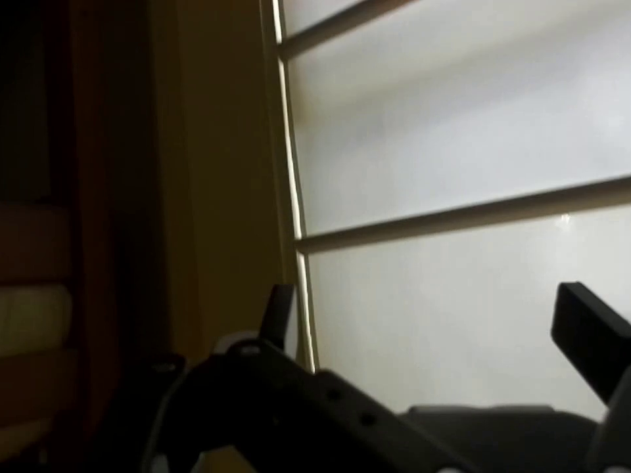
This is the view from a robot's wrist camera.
Query: Range to pixel <140, 242>? Round it.
Result: roughly 0.67m
Query: Which of these two is further from the camera: pixel <353, 406>, pixel <91, 188>?
Result: pixel <91, 188>
Query: How long would a straight line from pixel <83, 170> to pixel <182, 301> be? Round it.
Result: roughly 0.21m
